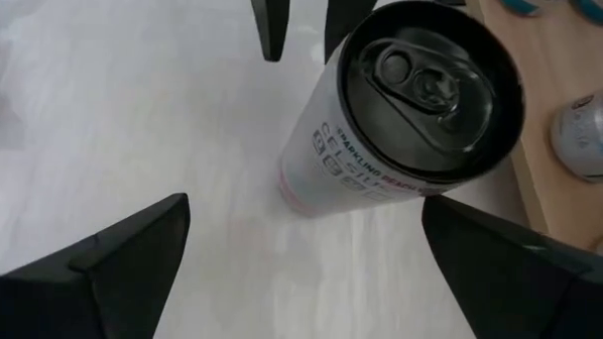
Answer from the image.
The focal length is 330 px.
Which side of the light-brown shelf board at (553, 41) would you tap to send it away from the middle of the picture, left or right?
=> left
Is the claim 'the light-brown shelf board at (553, 41) is not on the left side of the photo' correct?
=> yes
